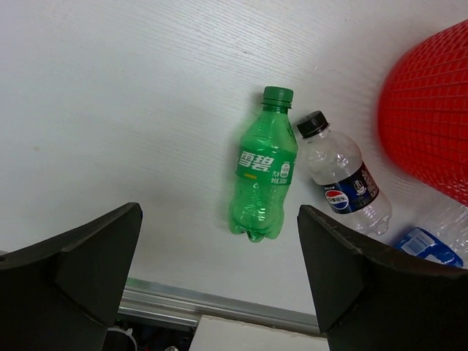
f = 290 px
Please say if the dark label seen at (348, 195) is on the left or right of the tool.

right

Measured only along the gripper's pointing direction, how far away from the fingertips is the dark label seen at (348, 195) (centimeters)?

10 cm

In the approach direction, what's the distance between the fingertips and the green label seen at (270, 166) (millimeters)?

102 mm

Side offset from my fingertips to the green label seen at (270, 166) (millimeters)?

45 mm to the right

